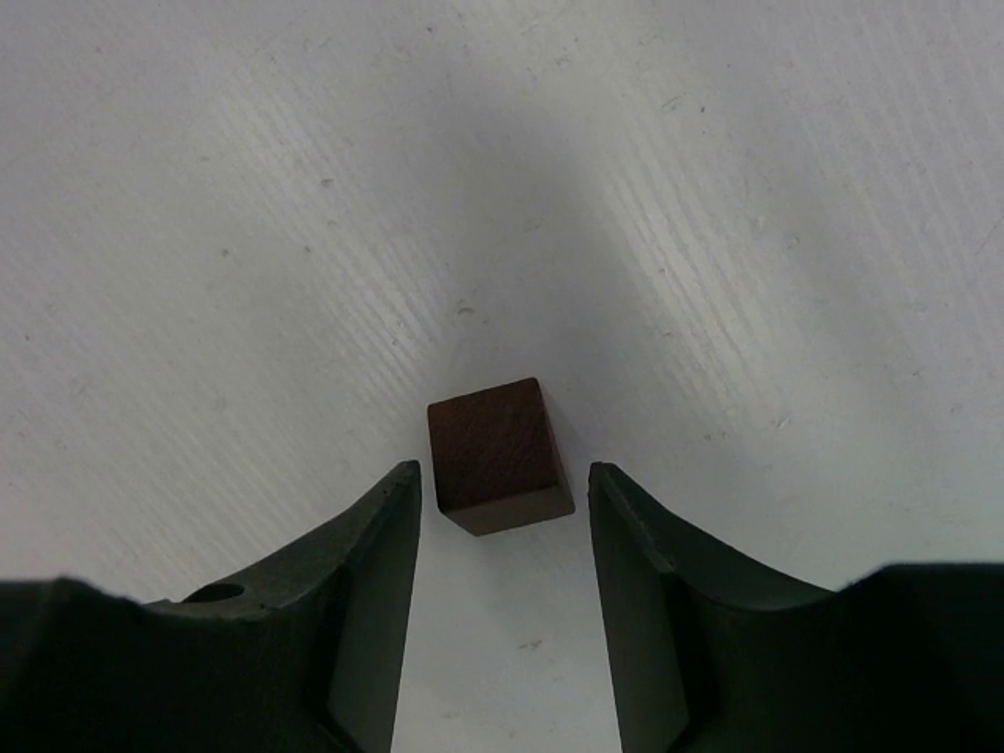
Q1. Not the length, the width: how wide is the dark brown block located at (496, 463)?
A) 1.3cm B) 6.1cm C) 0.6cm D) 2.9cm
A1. D)

